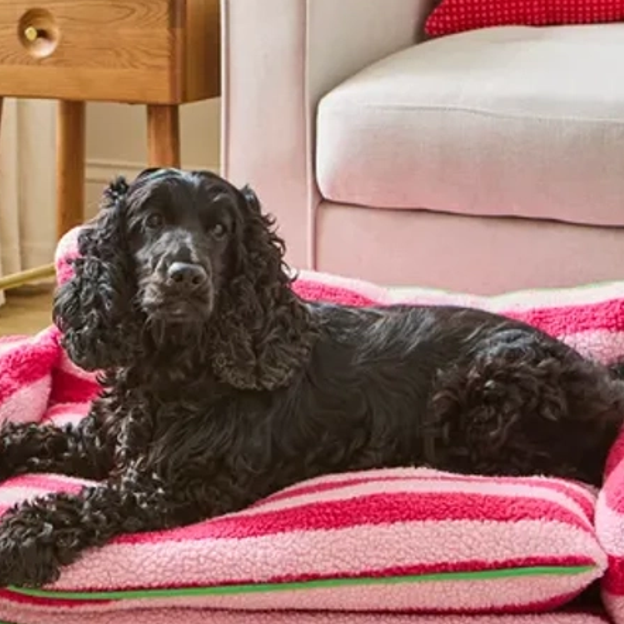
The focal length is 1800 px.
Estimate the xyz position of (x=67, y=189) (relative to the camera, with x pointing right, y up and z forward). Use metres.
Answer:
(-0.40, 0.20, 2.96)

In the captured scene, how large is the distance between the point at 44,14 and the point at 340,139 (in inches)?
22.2

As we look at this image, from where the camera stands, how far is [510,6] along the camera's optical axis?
2.65 meters

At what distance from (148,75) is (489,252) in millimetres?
583

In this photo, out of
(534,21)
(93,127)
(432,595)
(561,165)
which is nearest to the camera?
(432,595)

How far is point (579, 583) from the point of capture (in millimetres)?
1643

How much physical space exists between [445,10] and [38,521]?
4.08 feet

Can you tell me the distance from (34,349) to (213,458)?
47cm

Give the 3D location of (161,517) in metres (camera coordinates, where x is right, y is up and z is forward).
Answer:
(-0.15, -0.20, 1.76)

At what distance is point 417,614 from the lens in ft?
5.51

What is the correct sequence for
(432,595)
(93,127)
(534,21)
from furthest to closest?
(93,127) > (534,21) > (432,595)

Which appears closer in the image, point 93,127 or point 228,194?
point 228,194

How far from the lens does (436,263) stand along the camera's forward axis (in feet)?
7.66

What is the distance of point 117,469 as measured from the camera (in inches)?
73.3

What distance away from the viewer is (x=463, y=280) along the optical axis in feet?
7.60

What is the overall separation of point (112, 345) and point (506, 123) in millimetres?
661

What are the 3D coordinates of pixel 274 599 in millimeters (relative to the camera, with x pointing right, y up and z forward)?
(-35, -267, 1675)

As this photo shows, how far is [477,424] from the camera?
184cm

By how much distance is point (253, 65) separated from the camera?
7.94 ft

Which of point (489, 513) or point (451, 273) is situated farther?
point (451, 273)

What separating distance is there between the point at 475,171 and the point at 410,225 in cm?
14

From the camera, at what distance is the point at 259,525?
1713 millimetres

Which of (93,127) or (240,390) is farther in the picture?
(93,127)
